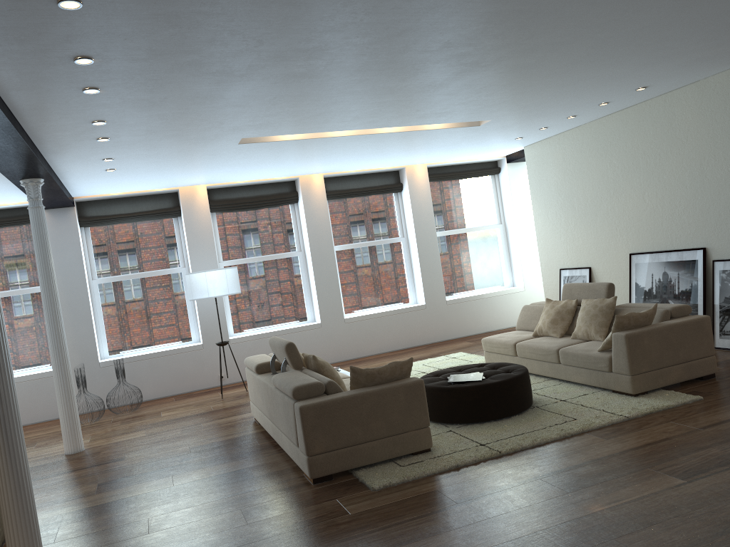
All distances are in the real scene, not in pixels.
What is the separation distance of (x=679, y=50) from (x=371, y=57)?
117 inches

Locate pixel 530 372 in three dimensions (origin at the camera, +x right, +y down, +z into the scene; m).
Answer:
(1.84, 1.10, 7.02)

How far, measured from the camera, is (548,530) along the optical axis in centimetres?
335

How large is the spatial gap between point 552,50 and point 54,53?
360 centimetres

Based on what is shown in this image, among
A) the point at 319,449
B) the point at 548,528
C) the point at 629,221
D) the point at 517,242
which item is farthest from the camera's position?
the point at 517,242

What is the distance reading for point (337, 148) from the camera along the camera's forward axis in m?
7.93

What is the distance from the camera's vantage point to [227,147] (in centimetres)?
692

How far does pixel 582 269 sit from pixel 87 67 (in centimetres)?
737

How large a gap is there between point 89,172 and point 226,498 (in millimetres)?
4325

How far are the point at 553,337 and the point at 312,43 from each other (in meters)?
4.48

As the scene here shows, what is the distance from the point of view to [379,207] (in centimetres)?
1081

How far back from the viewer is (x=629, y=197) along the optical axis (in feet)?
27.0

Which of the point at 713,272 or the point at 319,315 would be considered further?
the point at 319,315

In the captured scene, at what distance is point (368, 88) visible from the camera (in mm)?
5365

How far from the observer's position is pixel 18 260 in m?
8.95

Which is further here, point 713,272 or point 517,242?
point 517,242

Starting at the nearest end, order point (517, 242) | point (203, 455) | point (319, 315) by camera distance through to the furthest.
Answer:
point (203, 455)
point (319, 315)
point (517, 242)

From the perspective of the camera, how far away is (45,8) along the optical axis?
306 cm

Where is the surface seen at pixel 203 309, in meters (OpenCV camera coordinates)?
(-2.41, 0.54, 9.42)

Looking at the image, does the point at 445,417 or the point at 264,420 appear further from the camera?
the point at 264,420

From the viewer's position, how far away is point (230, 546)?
3737mm

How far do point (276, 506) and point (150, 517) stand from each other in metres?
0.92

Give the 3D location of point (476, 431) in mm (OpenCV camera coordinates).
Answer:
(928, 1313, 5256)
